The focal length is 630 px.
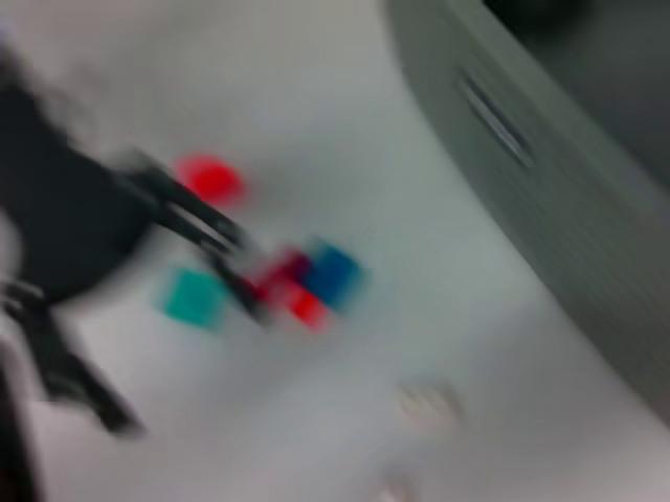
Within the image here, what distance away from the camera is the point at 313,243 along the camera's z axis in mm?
403

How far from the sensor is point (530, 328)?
350 mm

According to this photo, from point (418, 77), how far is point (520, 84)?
0.505 feet

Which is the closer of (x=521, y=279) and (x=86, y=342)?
(x=521, y=279)

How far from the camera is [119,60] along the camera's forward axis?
20.00 inches

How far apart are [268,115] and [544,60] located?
19.0cm

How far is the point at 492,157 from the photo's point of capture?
12.39 inches

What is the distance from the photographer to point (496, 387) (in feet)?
1.123

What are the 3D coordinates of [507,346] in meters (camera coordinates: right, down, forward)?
(0.091, 0.051, 0.350)

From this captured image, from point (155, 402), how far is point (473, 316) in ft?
0.647

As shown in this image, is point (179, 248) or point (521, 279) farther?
point (179, 248)

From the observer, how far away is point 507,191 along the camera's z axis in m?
0.322

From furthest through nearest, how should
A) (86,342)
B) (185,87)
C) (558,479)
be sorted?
(185,87) → (86,342) → (558,479)

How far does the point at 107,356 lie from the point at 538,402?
26.3 centimetres

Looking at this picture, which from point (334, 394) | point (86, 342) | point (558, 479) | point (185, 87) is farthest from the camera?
point (185, 87)

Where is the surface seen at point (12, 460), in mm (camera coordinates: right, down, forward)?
(-200, 126, 389)

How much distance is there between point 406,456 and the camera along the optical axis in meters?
0.339

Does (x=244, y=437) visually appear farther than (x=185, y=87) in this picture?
No

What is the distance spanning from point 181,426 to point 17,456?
0.107 metres

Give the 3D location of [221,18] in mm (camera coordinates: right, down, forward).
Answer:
(-94, -185, 500)

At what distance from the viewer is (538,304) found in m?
0.354

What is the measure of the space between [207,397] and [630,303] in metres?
0.239

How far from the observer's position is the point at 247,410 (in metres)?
0.370
